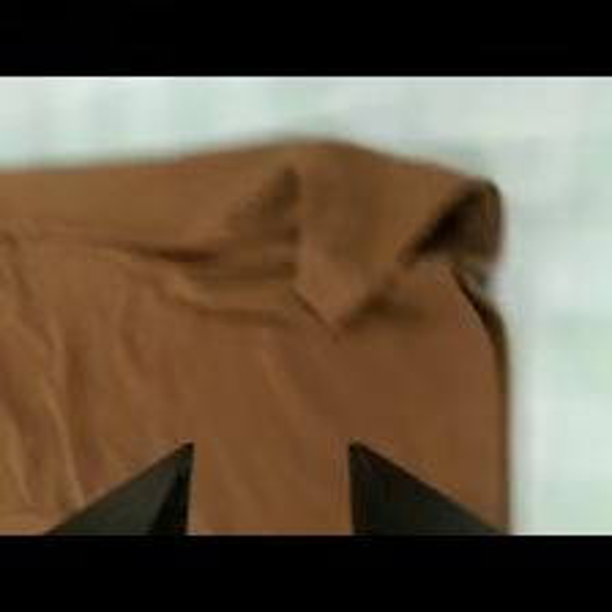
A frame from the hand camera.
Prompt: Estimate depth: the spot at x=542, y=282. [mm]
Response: 274 millimeters.

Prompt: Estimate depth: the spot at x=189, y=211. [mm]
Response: 379 millimeters.

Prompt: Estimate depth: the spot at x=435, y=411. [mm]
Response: 306 millimeters.

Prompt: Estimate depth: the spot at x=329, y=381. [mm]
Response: 337 millimeters.

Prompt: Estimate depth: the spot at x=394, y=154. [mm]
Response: 307 millimeters.

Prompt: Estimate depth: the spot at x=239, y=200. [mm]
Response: 352 millimeters.

